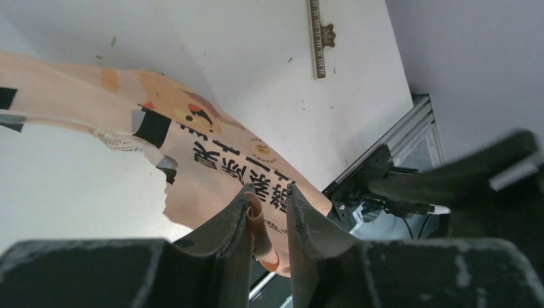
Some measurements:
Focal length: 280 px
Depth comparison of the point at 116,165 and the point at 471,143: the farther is the point at 471,143.
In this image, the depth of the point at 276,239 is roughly 24.7 centimetres.
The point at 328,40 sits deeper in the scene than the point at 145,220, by 12.6 centimetres.
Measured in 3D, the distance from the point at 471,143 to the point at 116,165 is 79.2 centimetres.
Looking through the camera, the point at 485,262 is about 3.2 centimetres away.
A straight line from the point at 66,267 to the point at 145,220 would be 37.5 centimetres long.
